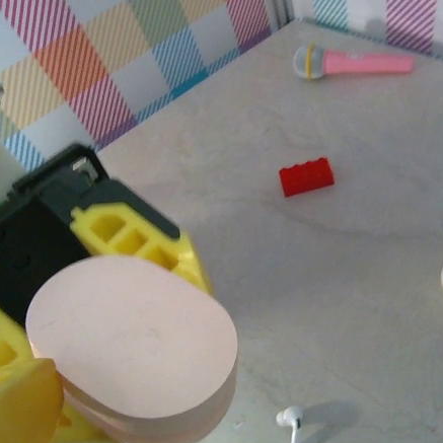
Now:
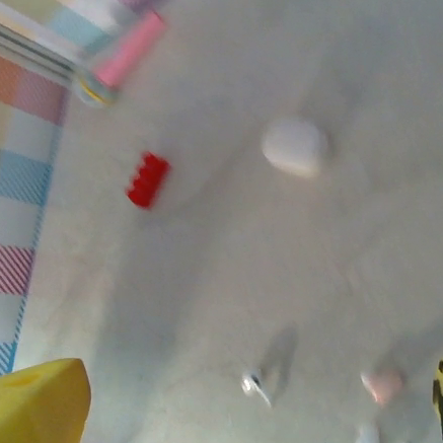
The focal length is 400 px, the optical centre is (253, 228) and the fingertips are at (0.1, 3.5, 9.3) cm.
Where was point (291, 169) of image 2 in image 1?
out of view
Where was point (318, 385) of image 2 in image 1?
out of view
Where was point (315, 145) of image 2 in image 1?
out of view
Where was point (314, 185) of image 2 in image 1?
out of view
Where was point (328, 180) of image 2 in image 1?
out of view
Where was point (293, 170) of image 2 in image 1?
out of view
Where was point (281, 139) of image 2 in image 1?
out of view
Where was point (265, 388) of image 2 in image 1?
[298, 432]
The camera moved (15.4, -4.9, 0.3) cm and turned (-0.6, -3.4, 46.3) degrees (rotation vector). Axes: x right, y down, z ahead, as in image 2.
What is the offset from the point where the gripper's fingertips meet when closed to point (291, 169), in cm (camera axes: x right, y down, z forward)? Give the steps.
Match in image 1: out of view, so can't triangulate
Depth by eye ≈ 33.9 cm
Right of the camera = (x − centre x) × depth ÷ focal length = (291 − 253) × 33.9 ÷ 400 = 3.2 cm
Down from the camera = (y − centre y) × depth ÷ focal length = (169 − 228) × 33.9 ÷ 400 = -5.0 cm
Offset = (right, down, depth) − fingertips = (3.2, -5.0, 33.9) − (0.1, 3.5, 9.3) = (3.1, -8.5, 24.6) cm
Between the fingers? no
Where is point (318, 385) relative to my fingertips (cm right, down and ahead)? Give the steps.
Match in image 1: out of view, so can't triangulate
Depth by eye ≈ 29.4 cm
Right of the camera = (x − centre x) × depth ÷ focal length = (318 − 253) × 29.4 ÷ 400 = 4.8 cm
Down from the camera = (y − centre y) × depth ÷ focal length = (385 − 228) × 29.4 ÷ 400 = 11.5 cm
Offset = (right, down, depth) − fingertips = (4.8, 11.5, 29.4) − (0.1, 3.5, 9.3) = (4.7, 8.0, 20.1) cm
Between the fingers? no
